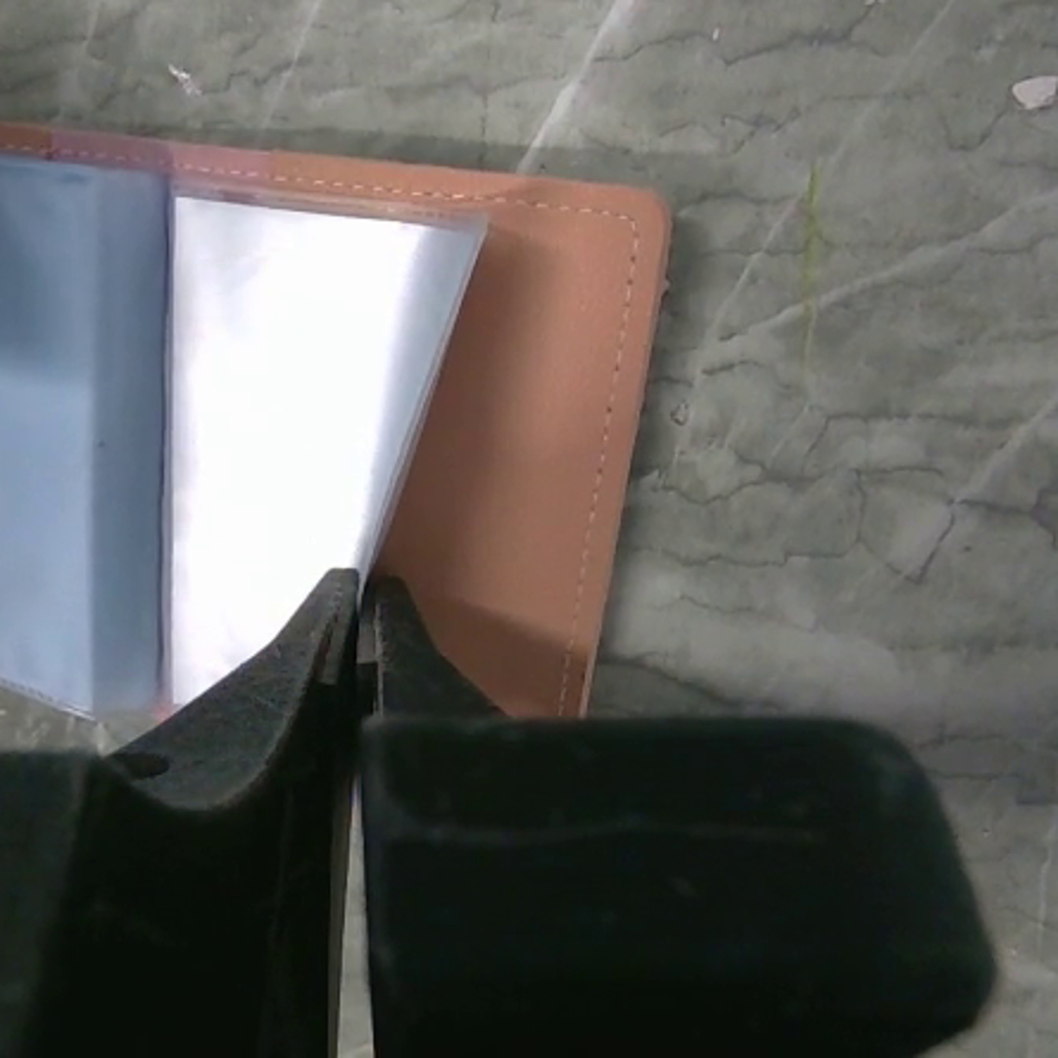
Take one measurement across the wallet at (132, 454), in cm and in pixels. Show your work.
Physical size ~ 9.7 cm
Opposite edges: (106, 709), (165, 142)
Apparent size = sqrt((165 - 106)**2 + (709 - 142)**2) = 570 px
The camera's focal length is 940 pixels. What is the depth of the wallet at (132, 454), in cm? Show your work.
Distance from the camera = focal length * physical size / apparent size = 940 * 9.7 / 570 = 16.0 cm
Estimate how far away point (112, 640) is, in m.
0.163
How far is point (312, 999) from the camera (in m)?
0.076
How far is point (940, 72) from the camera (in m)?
0.114
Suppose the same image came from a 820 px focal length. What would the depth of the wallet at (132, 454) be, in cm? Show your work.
Distance from the camera = focal length * physical size / apparent size = 820 * 9.7 / 570 = 14.0 cm
